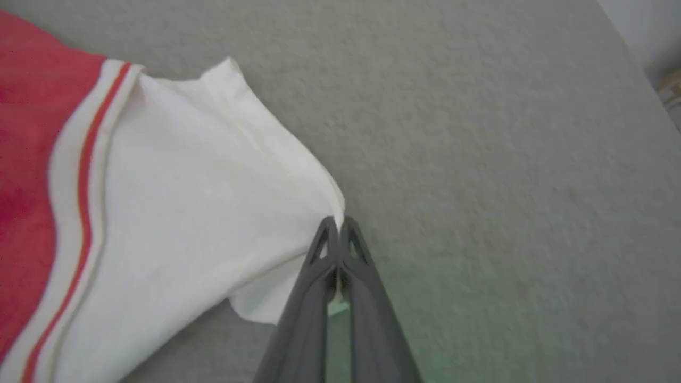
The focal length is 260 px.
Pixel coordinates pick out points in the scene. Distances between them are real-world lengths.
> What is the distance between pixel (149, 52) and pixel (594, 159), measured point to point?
9.9 in.
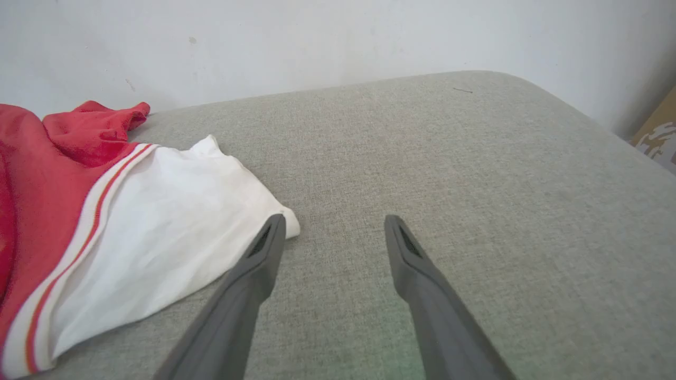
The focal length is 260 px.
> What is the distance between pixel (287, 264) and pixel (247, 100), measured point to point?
9.6 in.
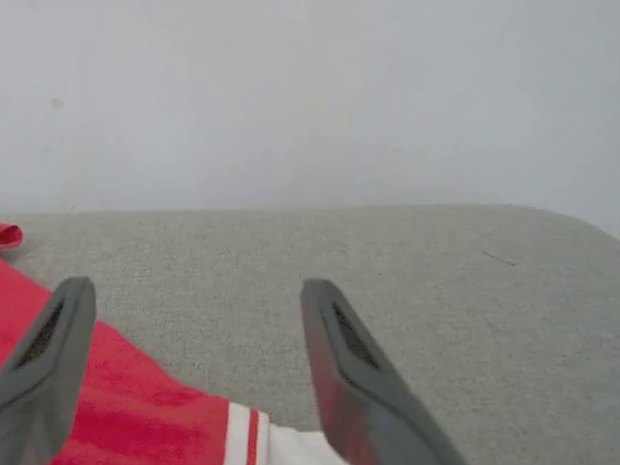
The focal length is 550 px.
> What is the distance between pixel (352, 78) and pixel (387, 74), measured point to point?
1.2 in.
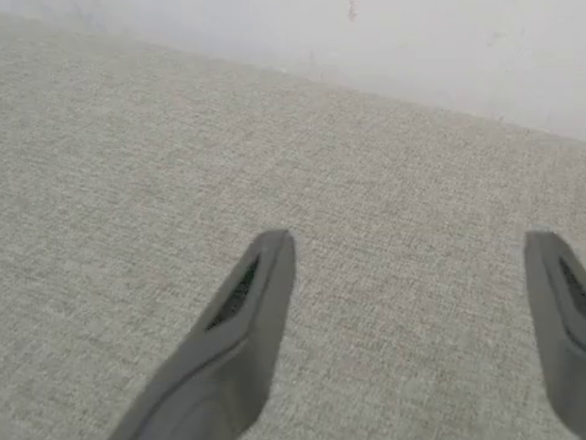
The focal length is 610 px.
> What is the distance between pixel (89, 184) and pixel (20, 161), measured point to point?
1.3 in.
